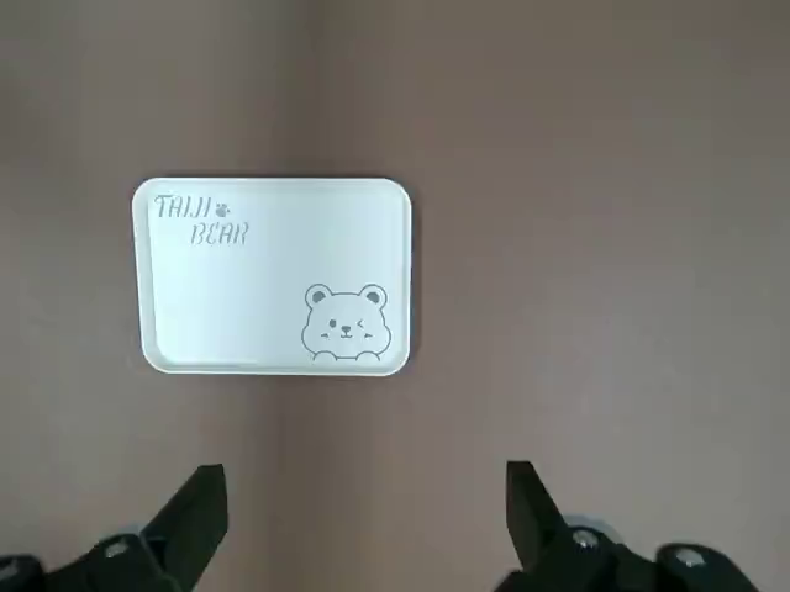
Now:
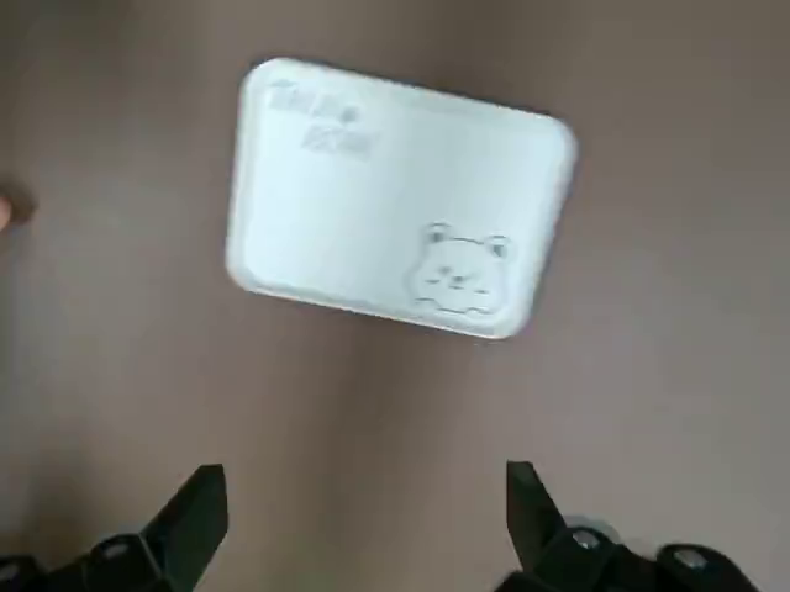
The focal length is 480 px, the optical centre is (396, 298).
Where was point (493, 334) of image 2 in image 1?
[388, 371]
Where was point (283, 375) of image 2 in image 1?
[214, 446]
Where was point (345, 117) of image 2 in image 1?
[219, 214]
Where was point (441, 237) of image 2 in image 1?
[322, 296]
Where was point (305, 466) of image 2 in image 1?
[252, 530]
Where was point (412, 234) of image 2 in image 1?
[297, 300]
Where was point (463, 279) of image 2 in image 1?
[350, 328]
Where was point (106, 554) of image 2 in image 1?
on the gripper
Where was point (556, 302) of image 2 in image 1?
[436, 331]
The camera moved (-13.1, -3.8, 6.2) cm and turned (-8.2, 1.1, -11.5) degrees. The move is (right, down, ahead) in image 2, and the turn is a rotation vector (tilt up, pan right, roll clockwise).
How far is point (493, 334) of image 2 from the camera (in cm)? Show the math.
Match in image 1: (388, 371)
Lens distortion: small
Corrected for the turn = (388, 371) rotated by (8.2, -1.1, 11.5) degrees = (372, 298)
Disparity in x = 372 - 493 = -121 px
Pixels from centre = 372 - 396 = -24 px
Depth = (focal length * move right - pixels from centre * move ahead) / disparity = (480 * (-13.1) - (-24) * 6.2) / (-121) = (-6288 - (-148.8)) / (-121) = -6139.2 / (-121) = 50.7 cm
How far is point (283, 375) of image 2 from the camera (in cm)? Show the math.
Match in image 1: (214, 446)
Lens distortion: small
Corrected for the turn = (214, 446) rotated by (8.2, -1.1, 11.5) degrees = (190, 336)
Disparity in x = 190 - 283 = -93 px
Pixels from centre = 190 - 396 = -206 px
Depth = (focal length * move right - pixels from centre * move ahead) / disparity = (480 * (-13.1) - (-206) * 6.2) / (-93) = (-6288 - (-1277.2)) / (-93) = -5010.8 / (-93) = 53.9 cm
